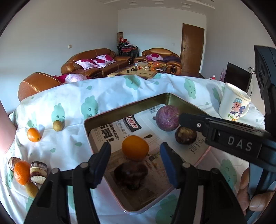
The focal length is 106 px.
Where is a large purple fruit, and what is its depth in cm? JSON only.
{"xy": [168, 118], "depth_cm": 17.0}
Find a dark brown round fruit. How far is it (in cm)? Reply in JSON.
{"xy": [185, 135], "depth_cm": 16.0}
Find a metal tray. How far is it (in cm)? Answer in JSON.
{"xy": [124, 106], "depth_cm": 19.1}
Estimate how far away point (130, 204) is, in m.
0.097
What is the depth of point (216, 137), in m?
0.062
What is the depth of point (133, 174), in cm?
11.1
